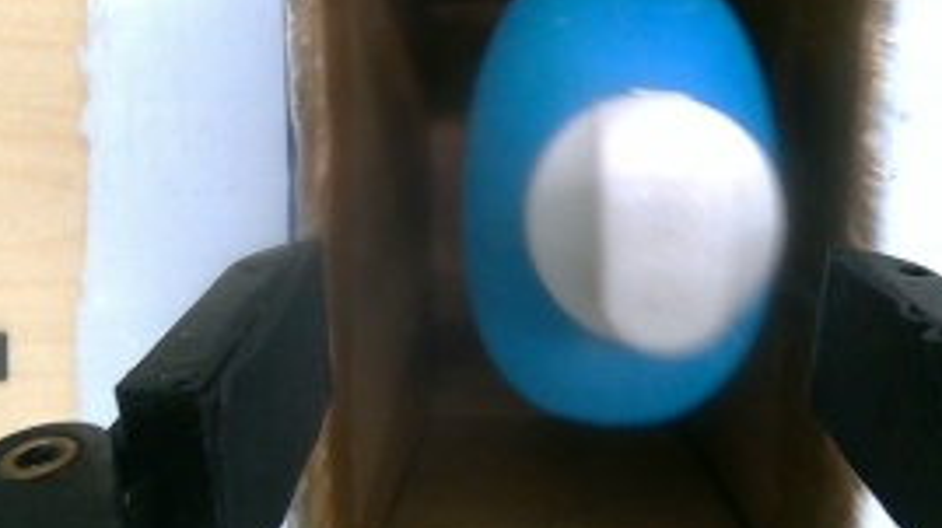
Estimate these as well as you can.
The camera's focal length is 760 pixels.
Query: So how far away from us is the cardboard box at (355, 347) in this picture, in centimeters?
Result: 15.0cm
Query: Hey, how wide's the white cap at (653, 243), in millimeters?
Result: 34mm
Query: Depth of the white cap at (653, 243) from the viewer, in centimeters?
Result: 9.7cm
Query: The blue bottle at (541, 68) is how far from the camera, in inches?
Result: 4.9in
